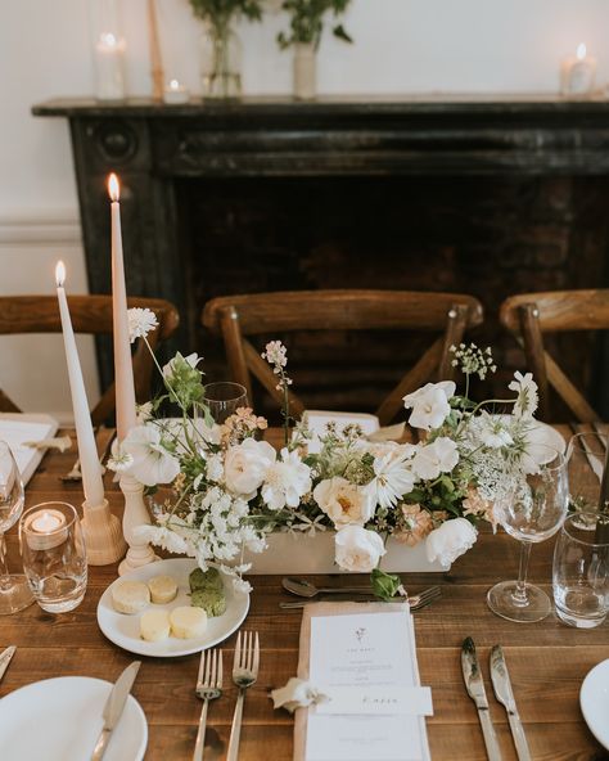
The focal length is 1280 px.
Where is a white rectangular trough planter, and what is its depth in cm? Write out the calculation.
Pixel: (324, 557)
Edge pixels: (247, 554), (447, 567)
Size in pixels = √((447 - 247)² + (567 - 554)²) = 200 px
Real size ≈ 22.4 cm
Distance from the camera = focal length × real size / size in pixels = 1280 × 22.4 / 200 = 143.4 cm
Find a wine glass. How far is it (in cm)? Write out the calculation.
Pixel: (529, 527)
Edge pixels: (514, 620), (544, 445)
Size in pixels = √((544 - 514)² + (620 - 445)²) = 178 px
Real size ≈ 18.9 cm
Distance from the camera = focal length × real size / size in pixels = 1280 × 18.9 / 178 = 135.9 cm
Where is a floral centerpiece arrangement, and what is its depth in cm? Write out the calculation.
Pixel: (330, 476)
Edge pixels: (114, 468), (538, 460)
Size in pixels = √((538 - 114)² + (468 - 460)²) = 424 px
Real size ≈ 45.1 cm
Distance from the camera = focal length × real size / size in pixels = 1280 × 45.1 / 424 = 136.2 cm
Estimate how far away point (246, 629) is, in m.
1.36
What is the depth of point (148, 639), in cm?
132.6
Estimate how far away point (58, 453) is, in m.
1.72
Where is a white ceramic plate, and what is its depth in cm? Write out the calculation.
Pixel: (172, 644)
Edge pixels: (98, 617), (248, 609)
Size in pixels = √((248 - 98)² + (617 - 609)²) = 150 px
Real size ≈ 15.9 cm
Distance from the camera = focal length × real size / size in pixels = 1280 × 15.9 / 150 = 135.7 cm
